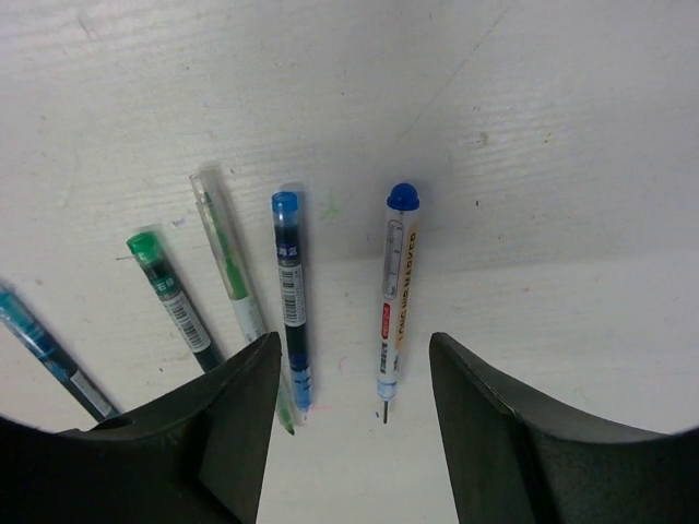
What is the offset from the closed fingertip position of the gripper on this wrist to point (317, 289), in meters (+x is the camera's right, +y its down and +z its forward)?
(-0.016, -0.009, 0.034)

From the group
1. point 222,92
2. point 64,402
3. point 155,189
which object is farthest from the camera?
point 64,402

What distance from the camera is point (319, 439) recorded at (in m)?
0.237

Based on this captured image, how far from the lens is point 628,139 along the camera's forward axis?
5.61 inches

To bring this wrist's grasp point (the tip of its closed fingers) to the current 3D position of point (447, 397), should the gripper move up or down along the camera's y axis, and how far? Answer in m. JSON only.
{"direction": "down", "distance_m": 0.018}

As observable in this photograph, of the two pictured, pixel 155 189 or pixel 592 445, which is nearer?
pixel 592 445

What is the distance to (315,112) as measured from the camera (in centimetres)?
14.6

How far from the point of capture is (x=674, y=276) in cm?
16.8

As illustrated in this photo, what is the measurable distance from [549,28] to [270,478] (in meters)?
0.266

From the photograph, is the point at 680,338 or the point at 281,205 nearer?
the point at 281,205

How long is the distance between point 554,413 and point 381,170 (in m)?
0.101

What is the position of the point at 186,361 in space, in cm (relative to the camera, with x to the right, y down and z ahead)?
(-8.6, 4.6, 21.3)

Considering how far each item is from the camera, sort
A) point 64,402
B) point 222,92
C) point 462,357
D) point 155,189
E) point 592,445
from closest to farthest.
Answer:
point 592,445
point 462,357
point 222,92
point 155,189
point 64,402

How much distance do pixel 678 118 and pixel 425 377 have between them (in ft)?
0.464

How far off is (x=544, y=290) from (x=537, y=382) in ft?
0.175

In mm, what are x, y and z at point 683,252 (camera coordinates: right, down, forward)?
(125, -6, 163)

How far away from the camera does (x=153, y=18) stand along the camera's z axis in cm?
13.4

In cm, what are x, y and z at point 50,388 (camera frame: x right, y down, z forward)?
(-16.8, 6.5, 23.2)

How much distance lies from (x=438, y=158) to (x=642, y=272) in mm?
95

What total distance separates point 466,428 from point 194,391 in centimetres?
6.1

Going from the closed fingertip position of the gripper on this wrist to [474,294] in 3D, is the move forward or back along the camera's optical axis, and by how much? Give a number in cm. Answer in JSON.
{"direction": "forward", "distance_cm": 3.0}

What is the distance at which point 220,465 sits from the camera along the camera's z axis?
8.3 centimetres

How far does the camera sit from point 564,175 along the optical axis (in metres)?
0.151

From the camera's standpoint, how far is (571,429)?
69 mm

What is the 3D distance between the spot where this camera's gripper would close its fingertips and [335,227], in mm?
39

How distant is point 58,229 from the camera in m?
0.178

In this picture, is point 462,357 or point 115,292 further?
point 115,292
